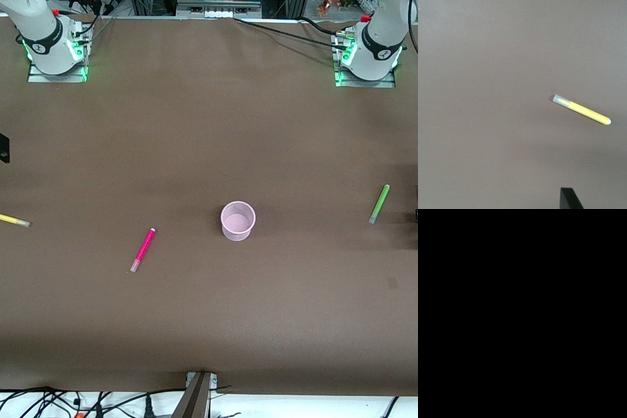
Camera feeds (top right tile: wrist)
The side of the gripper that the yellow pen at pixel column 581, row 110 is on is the right.
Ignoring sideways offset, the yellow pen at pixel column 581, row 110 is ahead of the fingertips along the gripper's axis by 36 cm.
